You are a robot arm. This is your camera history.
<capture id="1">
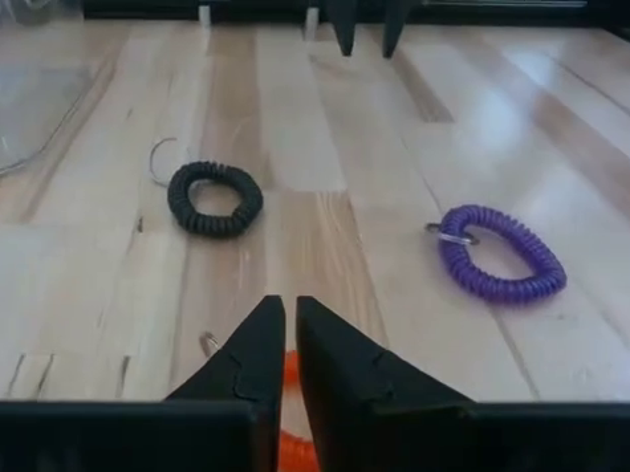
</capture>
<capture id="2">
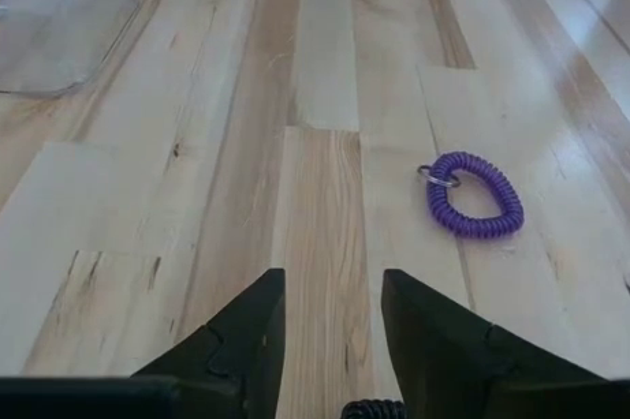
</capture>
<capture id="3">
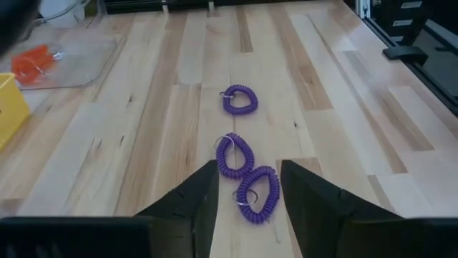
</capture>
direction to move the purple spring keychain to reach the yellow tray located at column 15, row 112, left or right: left
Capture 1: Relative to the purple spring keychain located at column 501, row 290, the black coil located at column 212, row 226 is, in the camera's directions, 11.5cm to the left, 2.6cm up and 2.5cm forward.
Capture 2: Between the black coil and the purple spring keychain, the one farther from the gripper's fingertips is the purple spring keychain.
